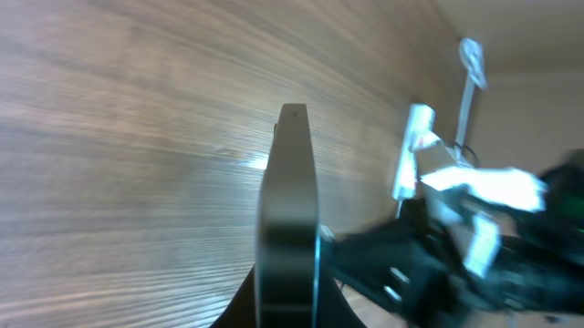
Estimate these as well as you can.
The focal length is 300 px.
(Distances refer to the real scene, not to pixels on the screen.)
I want to know how far the spot at pixel (380,273) is from the spot at pixel (483,167).
Answer: 81.3 centimetres
Compared with the spot at pixel (483,167), is the spot at pixel (400,293) farther from the camera?
Answer: No
Estimate depth: the spot at pixel (52,259).
Answer: 23.6 centimetres
Which is at less depth: the spot at pixel (551,14) or the spot at pixel (380,273)?
Answer: The spot at pixel (380,273)
Who is nearer to the camera, the spot at pixel (560,230) or the spot at pixel (201,17)?
Answer: The spot at pixel (560,230)
